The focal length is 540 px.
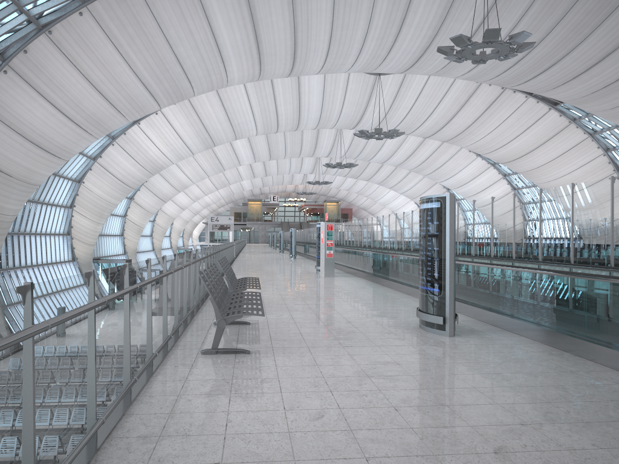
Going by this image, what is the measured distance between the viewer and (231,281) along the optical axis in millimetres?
9216

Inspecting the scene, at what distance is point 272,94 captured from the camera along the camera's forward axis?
4331 cm

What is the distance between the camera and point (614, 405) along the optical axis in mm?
4162

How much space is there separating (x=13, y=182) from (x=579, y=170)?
4517 centimetres

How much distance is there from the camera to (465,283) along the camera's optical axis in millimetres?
9278

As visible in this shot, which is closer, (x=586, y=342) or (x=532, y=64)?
(x=586, y=342)

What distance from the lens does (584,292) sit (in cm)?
597

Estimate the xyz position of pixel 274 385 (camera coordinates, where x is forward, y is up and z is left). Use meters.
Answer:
(4.66, -1.33, 0.31)

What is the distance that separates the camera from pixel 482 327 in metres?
7.76

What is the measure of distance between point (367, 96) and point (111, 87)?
23.5m

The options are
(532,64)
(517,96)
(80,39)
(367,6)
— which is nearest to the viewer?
(80,39)

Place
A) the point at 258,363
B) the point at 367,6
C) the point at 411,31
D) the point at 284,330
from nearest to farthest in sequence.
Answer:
the point at 258,363 → the point at 284,330 → the point at 367,6 → the point at 411,31

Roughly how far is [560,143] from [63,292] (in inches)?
1998

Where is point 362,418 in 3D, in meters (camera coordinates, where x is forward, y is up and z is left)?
(3.82, -1.33, -0.38)

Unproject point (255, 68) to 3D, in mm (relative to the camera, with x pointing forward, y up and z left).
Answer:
(30585, 9329, 3087)

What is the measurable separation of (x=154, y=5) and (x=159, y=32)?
146 centimetres

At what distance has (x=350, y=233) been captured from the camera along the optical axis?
1102 inches

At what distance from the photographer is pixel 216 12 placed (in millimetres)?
25292

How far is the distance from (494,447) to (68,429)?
99.4 inches

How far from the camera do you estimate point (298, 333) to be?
722cm

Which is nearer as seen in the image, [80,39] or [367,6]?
[80,39]

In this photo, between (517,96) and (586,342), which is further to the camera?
(517,96)

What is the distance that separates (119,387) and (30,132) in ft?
86.6
